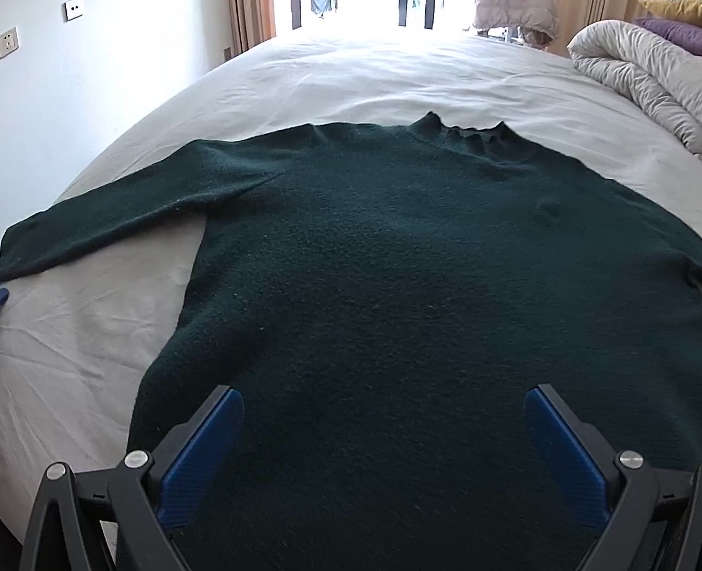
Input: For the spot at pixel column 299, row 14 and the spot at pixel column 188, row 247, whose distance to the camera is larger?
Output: I think the spot at pixel column 299, row 14.
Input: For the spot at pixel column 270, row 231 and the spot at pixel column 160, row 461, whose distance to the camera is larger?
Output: I think the spot at pixel column 270, row 231.
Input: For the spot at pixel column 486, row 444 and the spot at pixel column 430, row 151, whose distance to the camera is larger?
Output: I think the spot at pixel column 430, row 151.
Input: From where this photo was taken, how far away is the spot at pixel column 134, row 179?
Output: Roughly 31.9 cm.
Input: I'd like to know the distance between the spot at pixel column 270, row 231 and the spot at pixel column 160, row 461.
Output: Roughly 19.3 cm.
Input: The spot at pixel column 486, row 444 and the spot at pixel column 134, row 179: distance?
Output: Looks like 40.9 cm.
